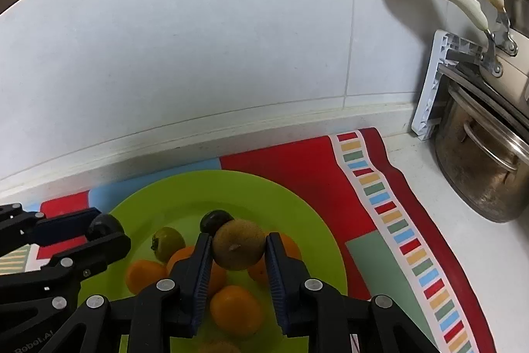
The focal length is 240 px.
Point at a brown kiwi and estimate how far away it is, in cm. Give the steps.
Pixel: (238, 245)
Edge pixels: (212, 244), (264, 244)
Apparent size = 264 - 212 = 52 px
Physical size: about 2.5 cm
Distance = focal length * physical size / apparent size = 240 * 2.5 / 52 = 11.5 cm
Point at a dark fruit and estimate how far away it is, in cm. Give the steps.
Pixel: (214, 219)
Edge pixels: (201, 232), (225, 211)
Apparent size = sqrt((225 - 201)^2 + (232 - 211)^2) = 32 px
Physical size: about 2.5 cm
Distance = focal length * physical size / apparent size = 240 * 2.5 / 32 = 18.8 cm
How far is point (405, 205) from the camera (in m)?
0.205
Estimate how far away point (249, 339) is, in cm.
13.6
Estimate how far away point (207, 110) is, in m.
0.233
